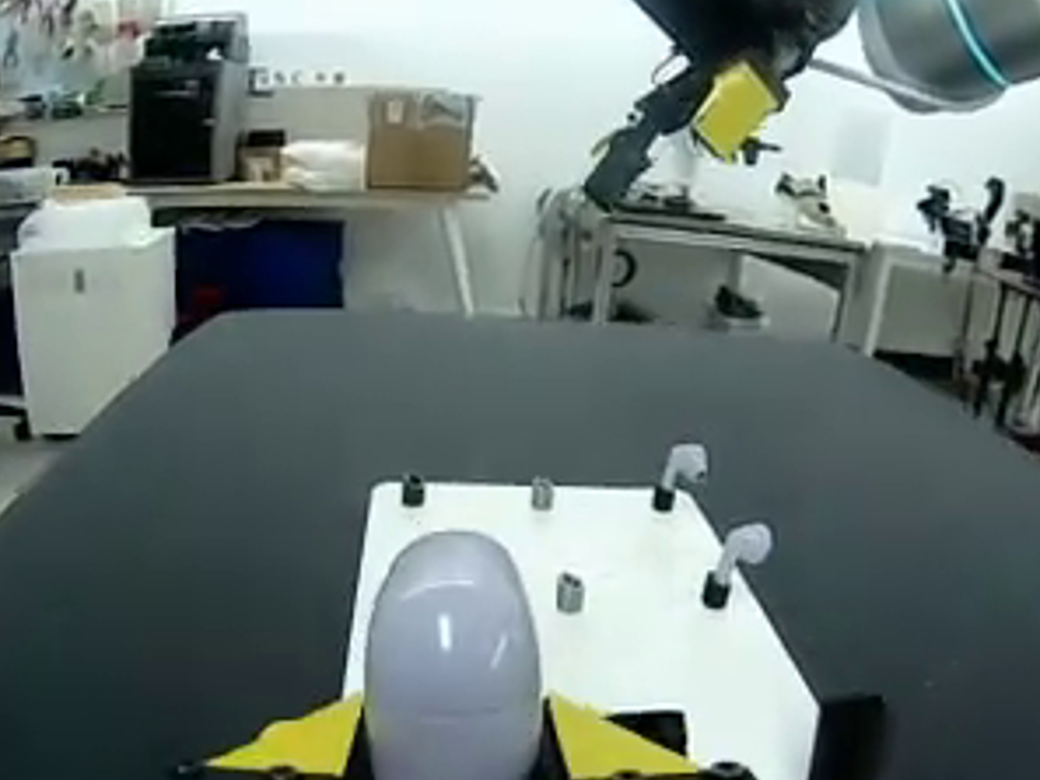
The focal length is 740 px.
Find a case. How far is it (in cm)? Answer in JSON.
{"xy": [453, 701], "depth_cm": 8.8}
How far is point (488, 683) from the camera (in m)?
0.089
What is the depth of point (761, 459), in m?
0.434
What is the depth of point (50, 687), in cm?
21.6
